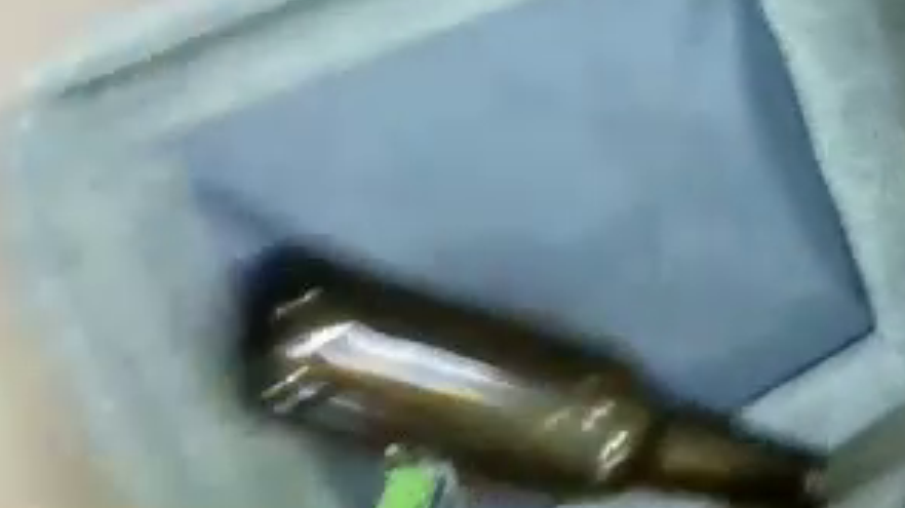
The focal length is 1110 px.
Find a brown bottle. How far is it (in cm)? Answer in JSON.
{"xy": [358, 358], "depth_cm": 30.0}
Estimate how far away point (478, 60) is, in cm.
34.9
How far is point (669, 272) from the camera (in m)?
0.381
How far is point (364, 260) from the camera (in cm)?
34.2
